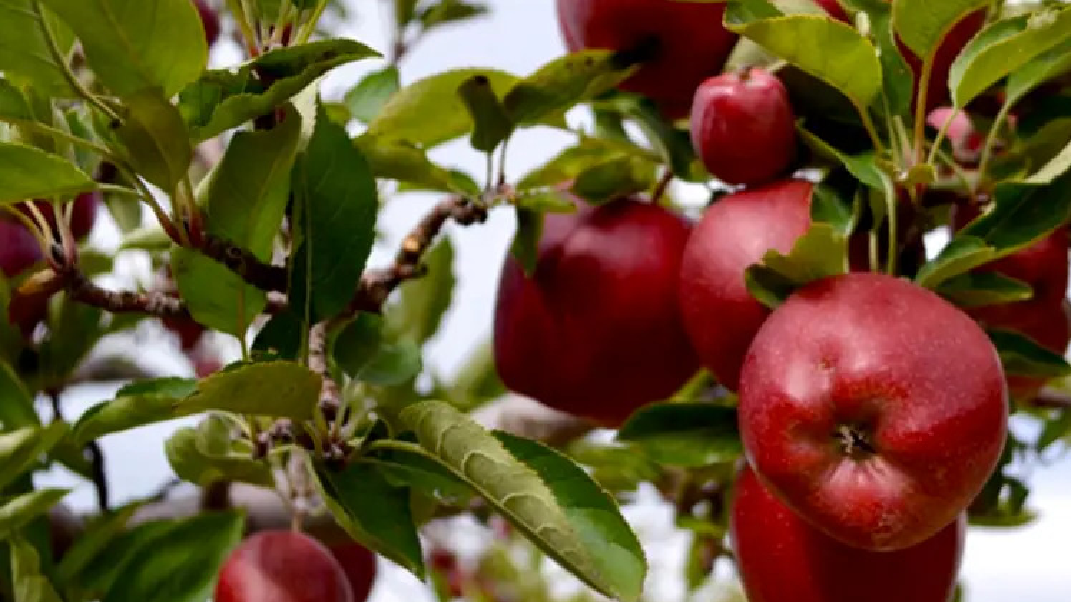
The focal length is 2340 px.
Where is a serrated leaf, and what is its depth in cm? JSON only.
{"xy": [536, 496], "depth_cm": 61.2}
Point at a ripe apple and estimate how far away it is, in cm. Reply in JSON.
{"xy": [874, 409], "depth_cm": 62.2}
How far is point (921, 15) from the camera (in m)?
0.653
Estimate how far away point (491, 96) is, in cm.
73.9
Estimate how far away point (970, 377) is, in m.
0.632
